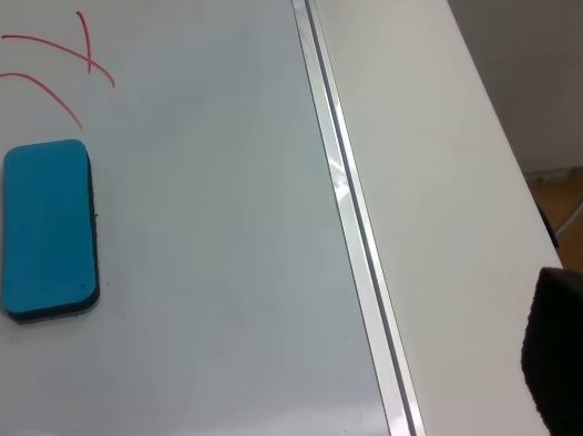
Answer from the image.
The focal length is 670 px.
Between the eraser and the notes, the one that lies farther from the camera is the notes.
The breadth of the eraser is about 5.4 cm.
